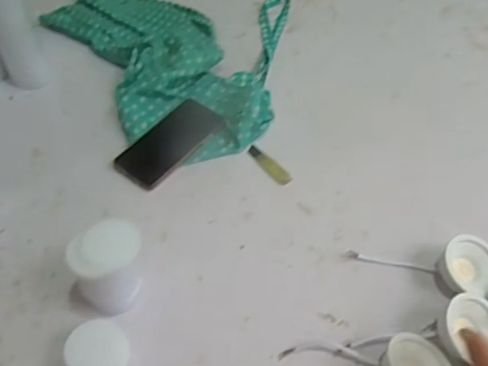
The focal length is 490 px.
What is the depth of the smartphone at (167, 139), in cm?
69.3
